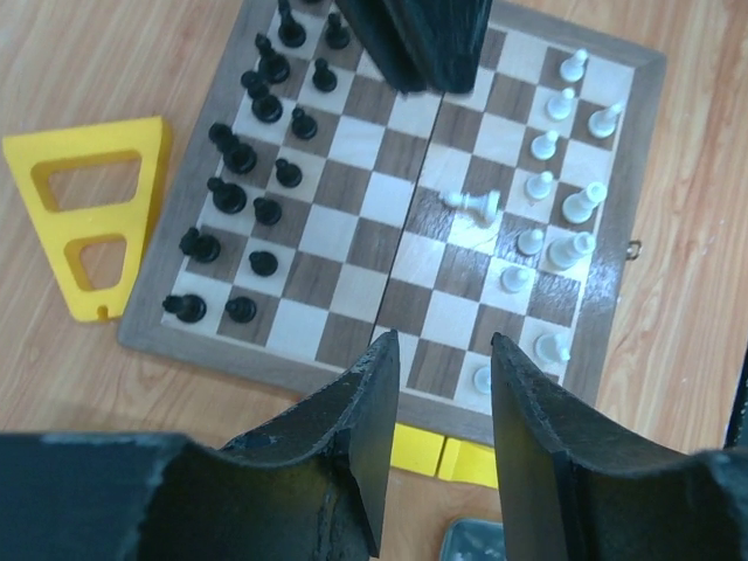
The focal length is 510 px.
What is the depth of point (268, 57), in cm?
30.4
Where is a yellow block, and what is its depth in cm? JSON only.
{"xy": [46, 152], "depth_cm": 31.3}
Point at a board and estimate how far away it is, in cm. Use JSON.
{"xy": [394, 262], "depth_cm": 31.3}
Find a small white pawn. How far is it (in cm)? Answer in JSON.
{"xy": [545, 143], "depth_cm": 33.0}
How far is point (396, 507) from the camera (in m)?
0.317
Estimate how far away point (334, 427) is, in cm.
8.2
